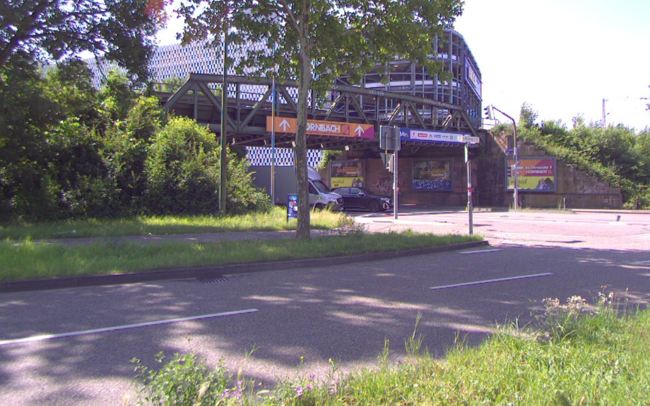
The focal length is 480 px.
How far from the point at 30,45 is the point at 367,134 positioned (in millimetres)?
23778

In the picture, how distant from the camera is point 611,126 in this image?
4316 cm

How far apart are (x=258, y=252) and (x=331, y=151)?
3951 centimetres

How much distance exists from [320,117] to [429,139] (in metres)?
10.9

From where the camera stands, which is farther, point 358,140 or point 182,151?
point 358,140

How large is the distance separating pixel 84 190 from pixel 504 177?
34245mm

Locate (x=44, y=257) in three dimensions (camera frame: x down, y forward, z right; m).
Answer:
(1.01, 9.17, -5.43)

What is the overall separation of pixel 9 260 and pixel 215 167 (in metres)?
13.4

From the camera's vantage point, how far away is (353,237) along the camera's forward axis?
12047mm

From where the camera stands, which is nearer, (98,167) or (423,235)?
(423,235)

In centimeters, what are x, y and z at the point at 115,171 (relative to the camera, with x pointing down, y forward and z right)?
(-127, 2003, -888)

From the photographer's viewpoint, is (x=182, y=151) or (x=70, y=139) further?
(x=182, y=151)

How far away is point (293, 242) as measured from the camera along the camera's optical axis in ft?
36.9

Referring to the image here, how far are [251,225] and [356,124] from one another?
20810mm

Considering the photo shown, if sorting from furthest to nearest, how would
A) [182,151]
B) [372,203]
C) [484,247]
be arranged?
[372,203]
[182,151]
[484,247]

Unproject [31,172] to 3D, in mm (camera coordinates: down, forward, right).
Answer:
(-1160, 18767, -11780)

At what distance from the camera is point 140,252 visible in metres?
10.8

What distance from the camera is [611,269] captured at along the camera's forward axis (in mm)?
9486

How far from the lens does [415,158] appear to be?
1778 inches

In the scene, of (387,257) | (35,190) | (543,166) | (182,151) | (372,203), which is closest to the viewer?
(387,257)

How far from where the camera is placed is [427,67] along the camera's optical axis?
559 inches

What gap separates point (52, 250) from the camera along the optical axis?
963 centimetres

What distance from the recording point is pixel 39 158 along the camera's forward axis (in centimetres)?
1946
